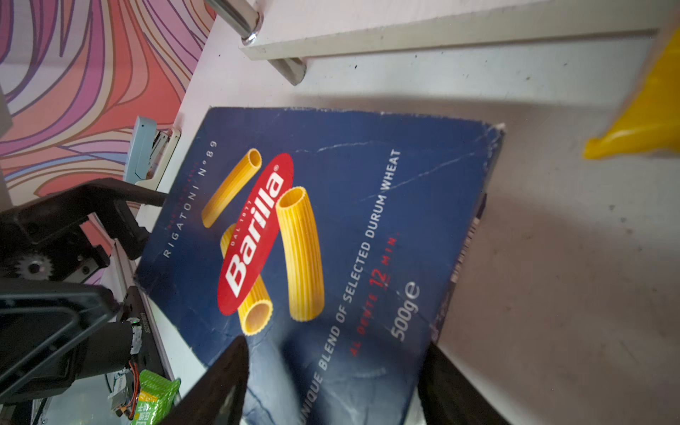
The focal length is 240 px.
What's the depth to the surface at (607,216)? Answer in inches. 4 inches
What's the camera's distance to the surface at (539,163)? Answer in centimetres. 13 centimetres
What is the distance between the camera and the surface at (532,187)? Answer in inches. 5 inches
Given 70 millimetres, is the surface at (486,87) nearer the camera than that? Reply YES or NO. NO
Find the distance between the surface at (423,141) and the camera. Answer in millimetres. 95 millimetres
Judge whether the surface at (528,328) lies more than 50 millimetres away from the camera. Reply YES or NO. YES
